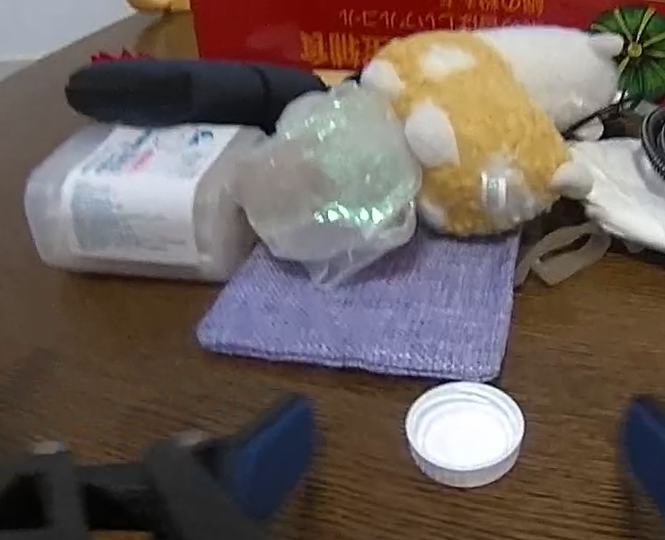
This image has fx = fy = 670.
Operator: What's nearer the camera in this picture, the white bottle cap at x=465, y=432 or the open red cardboard box at x=412, y=4?
Robot: white bottle cap
Operator: Camera-wise, the orange-white plush toy at x=471, y=130 or the point at x=224, y=526, which is closer?
Robot: point at x=224, y=526
Operator: Farther one, the dark pouch at x=183, y=89 or the purple cloth at x=373, y=308?
Robot: dark pouch
Operator: What's the camera's distance to the point at x=485, y=192 (millimetres)? Just the number.
Robot: 215
